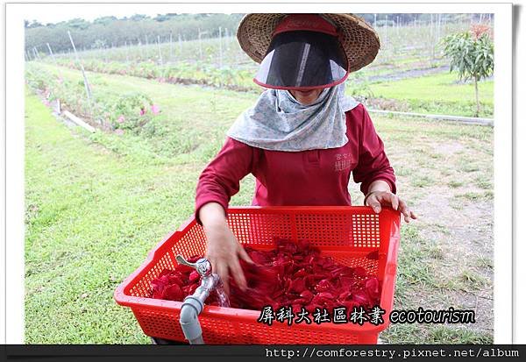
What does the straw hat located at x=344, y=24 measure lengthwise? Round it. Answer: 0.4 meters
The pile of rose petals — real length? Round it. Answer: 0.5 meters
distance the straw hat located at x=344, y=24 and the dark face shield located at x=302, y=61
Round it. Answer: 0.2 meters
What size is the red plastic crate along its longest edge? Round it. Answer: 0.7 meters
